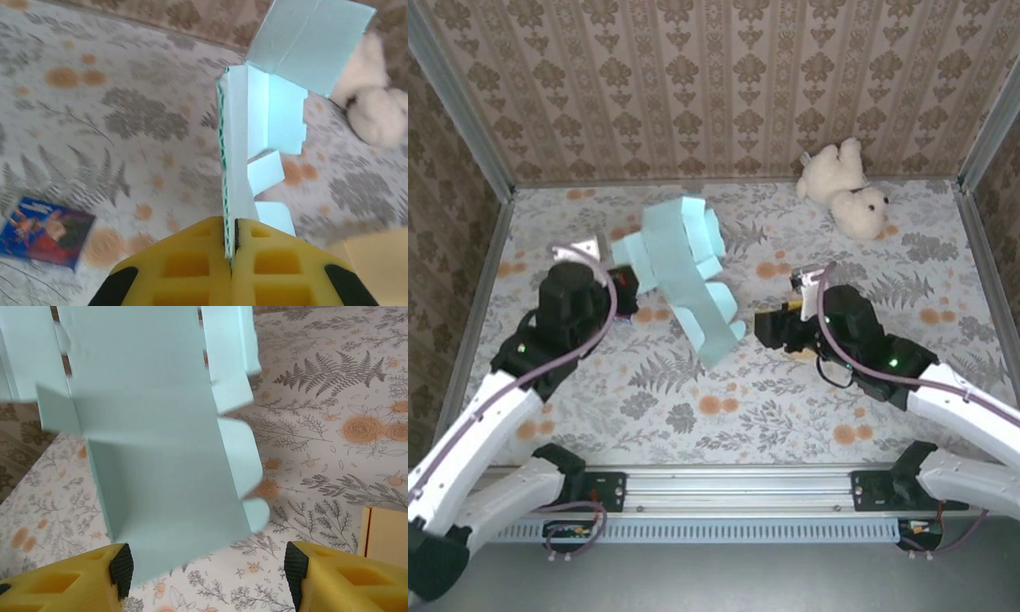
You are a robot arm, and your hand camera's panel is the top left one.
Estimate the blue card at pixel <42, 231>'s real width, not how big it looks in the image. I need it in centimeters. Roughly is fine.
7 cm.
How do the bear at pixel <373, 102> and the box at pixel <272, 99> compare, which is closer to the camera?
The box.
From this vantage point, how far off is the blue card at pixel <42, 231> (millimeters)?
272 mm.
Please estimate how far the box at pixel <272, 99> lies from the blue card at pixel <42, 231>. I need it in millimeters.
249 mm.
